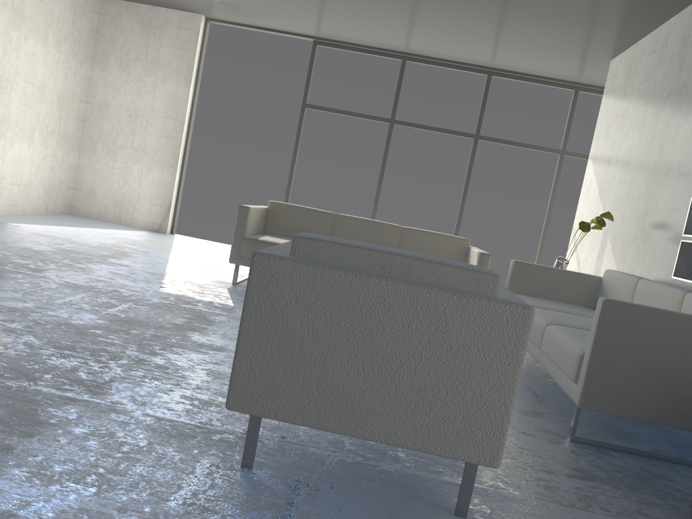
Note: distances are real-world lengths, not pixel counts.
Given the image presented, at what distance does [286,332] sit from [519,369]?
0.61m

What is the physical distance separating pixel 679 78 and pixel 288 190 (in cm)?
413

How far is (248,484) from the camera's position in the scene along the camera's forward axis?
5.10 ft

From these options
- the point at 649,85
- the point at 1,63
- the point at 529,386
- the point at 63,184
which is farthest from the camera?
the point at 63,184

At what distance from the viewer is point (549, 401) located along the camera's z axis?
293 centimetres

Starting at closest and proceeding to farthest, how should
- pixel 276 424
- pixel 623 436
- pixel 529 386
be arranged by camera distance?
pixel 276 424 < pixel 623 436 < pixel 529 386

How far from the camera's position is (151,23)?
6.74 metres

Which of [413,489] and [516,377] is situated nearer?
[516,377]

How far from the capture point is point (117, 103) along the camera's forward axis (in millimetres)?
6850

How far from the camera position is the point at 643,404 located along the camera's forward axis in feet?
7.55

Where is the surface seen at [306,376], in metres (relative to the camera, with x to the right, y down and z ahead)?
(-0.10, 0.31, 1.59)

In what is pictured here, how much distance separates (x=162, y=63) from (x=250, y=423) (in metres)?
6.06

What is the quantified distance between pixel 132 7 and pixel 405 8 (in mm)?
3368

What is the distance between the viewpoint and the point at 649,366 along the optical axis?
2.29m

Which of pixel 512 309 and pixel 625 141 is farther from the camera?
pixel 625 141

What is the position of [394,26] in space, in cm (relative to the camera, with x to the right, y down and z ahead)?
(47, -225, 578)

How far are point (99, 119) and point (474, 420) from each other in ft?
21.4

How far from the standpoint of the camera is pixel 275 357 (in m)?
1.59

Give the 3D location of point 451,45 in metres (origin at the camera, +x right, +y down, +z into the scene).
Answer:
(1.06, -2.16, 6.05)

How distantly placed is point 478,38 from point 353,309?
4.80m

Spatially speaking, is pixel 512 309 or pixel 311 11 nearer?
pixel 512 309

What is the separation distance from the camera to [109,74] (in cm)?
683

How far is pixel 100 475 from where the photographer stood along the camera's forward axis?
146 cm
